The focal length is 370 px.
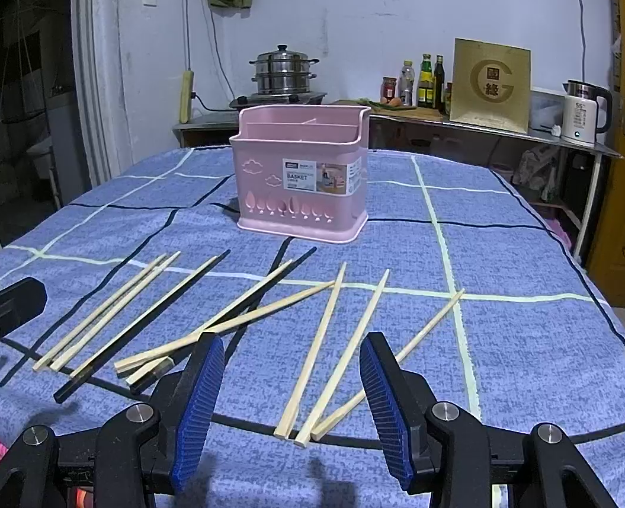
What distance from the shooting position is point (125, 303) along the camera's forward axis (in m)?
0.298

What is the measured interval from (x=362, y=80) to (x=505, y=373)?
1.664 m

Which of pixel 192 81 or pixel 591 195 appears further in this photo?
pixel 192 81

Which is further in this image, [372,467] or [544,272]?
[544,272]

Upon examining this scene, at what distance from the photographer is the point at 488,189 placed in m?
0.567

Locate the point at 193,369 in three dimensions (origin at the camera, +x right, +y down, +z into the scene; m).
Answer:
(-0.032, 0.032, 0.092)

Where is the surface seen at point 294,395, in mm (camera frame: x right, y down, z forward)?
(-10, 87, 214)

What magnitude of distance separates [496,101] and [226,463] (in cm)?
133.0

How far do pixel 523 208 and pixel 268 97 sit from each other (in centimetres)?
115.9

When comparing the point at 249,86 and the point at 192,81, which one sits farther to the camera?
the point at 249,86

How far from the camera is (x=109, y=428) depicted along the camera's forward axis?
0.066 metres

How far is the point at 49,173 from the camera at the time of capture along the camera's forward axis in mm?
2092

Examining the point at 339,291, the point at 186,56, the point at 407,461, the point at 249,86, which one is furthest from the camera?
the point at 249,86

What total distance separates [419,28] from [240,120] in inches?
57.34

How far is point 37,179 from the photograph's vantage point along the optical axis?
8.235 ft

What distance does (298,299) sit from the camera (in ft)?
0.995

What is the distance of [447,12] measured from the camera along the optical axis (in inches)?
52.36

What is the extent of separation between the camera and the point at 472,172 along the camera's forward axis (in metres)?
0.644

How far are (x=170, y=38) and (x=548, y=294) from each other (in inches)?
62.18

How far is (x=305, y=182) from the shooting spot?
1.260 ft

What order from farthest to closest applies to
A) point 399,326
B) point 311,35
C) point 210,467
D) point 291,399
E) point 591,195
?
point 311,35
point 591,195
point 399,326
point 291,399
point 210,467

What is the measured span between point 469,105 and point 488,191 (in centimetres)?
77.1

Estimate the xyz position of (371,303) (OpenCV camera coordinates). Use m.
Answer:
(0.049, 0.041, 0.296)
